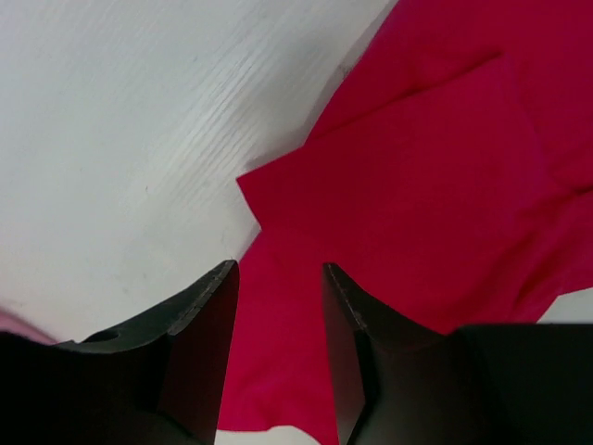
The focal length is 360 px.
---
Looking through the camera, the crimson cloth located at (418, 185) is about 8.7 inches away.
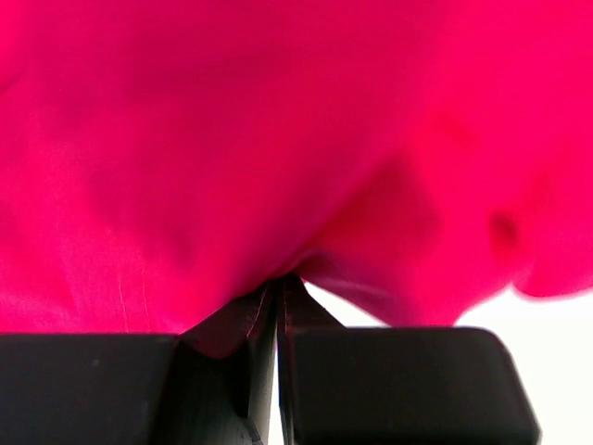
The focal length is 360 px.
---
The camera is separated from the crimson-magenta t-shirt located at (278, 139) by 4.7 inches.
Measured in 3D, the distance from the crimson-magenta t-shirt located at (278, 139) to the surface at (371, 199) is 1.6 inches.
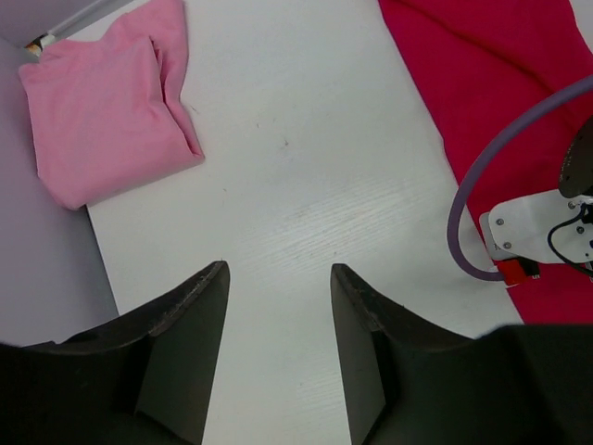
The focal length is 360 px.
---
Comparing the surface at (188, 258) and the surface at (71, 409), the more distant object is the surface at (188, 258).
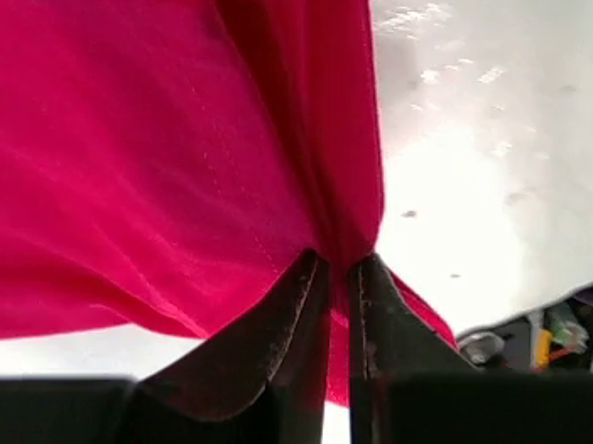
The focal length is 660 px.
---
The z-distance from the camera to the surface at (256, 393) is 2.9 inches.
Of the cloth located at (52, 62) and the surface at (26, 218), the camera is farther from the surface at (26, 218).
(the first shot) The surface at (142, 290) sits 10.7 inches from the camera.
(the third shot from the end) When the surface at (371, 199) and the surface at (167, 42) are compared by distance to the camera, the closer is the surface at (167, 42).
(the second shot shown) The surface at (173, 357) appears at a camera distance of 1.3 inches.
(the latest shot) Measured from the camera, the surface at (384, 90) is 8.8 inches away.
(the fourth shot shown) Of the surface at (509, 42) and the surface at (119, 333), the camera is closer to the surface at (509, 42).
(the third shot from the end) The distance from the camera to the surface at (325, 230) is 5.3 inches.
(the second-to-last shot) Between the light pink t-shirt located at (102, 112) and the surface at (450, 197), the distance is 17.2 inches.
